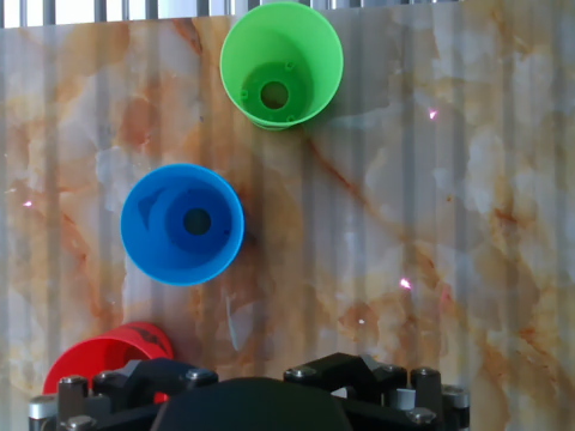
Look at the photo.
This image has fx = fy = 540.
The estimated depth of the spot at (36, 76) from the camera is 407 mm.
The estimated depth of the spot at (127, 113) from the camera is 412 mm.
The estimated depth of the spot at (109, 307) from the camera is 412 mm.
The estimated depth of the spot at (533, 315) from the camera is 433 mm.
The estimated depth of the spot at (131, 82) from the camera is 412 mm.
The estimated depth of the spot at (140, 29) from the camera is 412 mm.
